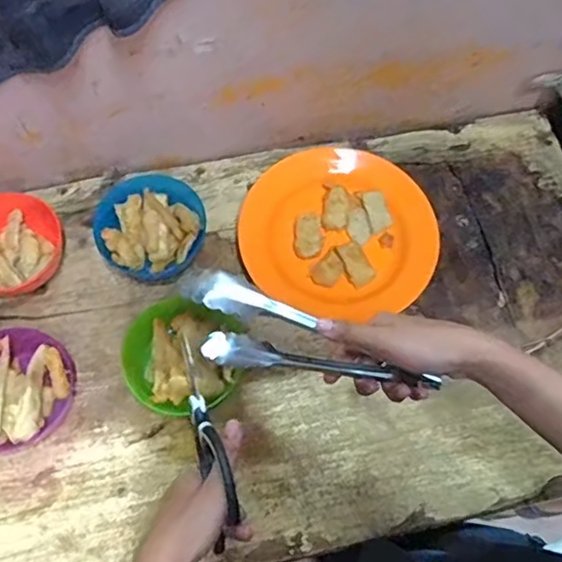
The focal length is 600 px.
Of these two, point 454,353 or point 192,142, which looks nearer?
point 454,353

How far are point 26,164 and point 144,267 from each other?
0.175m

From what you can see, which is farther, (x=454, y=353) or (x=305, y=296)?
(x=305, y=296)

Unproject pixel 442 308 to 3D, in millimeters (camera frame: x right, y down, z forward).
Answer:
(178, 31, 661)

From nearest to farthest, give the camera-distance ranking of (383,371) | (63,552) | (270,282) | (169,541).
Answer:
1. (169,541)
2. (383,371)
3. (63,552)
4. (270,282)

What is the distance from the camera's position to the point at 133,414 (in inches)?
23.50

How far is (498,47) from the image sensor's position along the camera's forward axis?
64.2 centimetres

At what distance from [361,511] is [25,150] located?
0.501 meters

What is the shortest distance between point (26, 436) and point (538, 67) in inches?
26.27

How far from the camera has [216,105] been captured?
64.1cm

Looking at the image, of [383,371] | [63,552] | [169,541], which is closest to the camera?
[169,541]

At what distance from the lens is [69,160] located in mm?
667

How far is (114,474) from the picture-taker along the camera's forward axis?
576mm

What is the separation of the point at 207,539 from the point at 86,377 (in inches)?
10.20

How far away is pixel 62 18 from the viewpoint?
477 millimetres

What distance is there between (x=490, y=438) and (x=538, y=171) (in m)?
0.326

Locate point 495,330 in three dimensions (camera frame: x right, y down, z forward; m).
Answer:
(0.231, 0.054, 0.645)

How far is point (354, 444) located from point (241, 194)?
1.007ft

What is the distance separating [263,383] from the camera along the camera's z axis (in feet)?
2.012

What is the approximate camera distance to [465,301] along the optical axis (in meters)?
0.661

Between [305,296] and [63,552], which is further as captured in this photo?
[305,296]

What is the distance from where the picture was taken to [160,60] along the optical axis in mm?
556

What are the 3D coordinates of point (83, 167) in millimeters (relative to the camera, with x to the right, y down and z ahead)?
(-226, -129, 686)
